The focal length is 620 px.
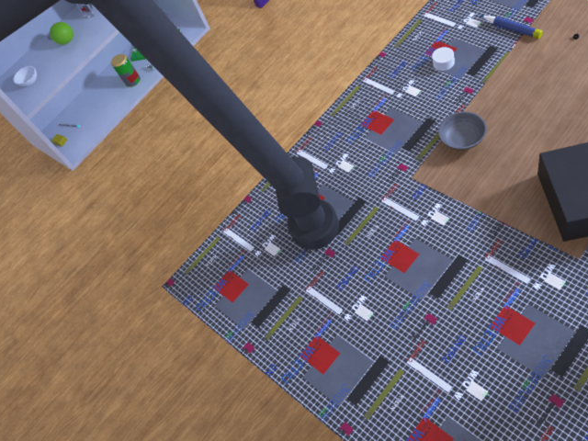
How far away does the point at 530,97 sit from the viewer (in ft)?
3.626

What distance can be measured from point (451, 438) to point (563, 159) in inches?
18.10

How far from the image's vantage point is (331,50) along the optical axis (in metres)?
2.306

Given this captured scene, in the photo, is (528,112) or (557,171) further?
(528,112)

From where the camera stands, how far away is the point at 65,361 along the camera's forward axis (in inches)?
75.12

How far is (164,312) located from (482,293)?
119.4cm

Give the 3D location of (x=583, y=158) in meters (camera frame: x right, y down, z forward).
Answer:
(0.451, -0.096, 0.945)

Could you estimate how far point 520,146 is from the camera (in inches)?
41.65

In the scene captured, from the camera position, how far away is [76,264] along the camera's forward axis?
209.7 centimetres

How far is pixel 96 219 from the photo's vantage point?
2.179 m

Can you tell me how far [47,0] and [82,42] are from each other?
1752 mm

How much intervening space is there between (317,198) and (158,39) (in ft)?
1.199

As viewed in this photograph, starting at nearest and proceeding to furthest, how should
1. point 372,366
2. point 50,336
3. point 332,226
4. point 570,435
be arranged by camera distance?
point 570,435 < point 372,366 < point 332,226 < point 50,336

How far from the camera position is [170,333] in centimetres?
185.9

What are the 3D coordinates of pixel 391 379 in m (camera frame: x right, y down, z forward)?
(0.145, 0.236, 0.910)

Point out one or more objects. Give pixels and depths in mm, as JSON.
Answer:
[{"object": "marker", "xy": [514, 26], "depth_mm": 1185}, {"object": "bowl", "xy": [462, 130], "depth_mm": 1102}, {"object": "cap", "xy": [443, 59], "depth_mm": 1181}]

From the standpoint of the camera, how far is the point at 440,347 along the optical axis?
0.915 meters

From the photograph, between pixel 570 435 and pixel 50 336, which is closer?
pixel 570 435
